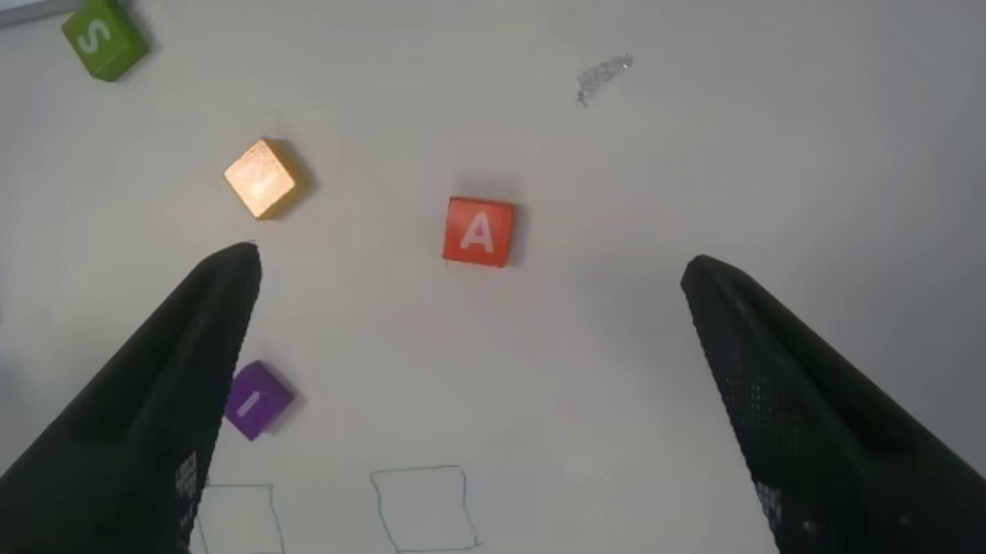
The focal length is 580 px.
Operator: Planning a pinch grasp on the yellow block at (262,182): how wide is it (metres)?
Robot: Approximately 0.028 metres.
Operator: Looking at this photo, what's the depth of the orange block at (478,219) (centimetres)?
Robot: Depth: 26.8 centimetres.
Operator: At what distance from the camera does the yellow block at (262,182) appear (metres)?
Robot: I'd say 0.283 metres.
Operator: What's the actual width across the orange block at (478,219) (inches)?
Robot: 1.2 inches, roughly.
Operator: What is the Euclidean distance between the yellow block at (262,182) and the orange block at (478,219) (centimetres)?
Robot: Just about 10.8 centimetres.
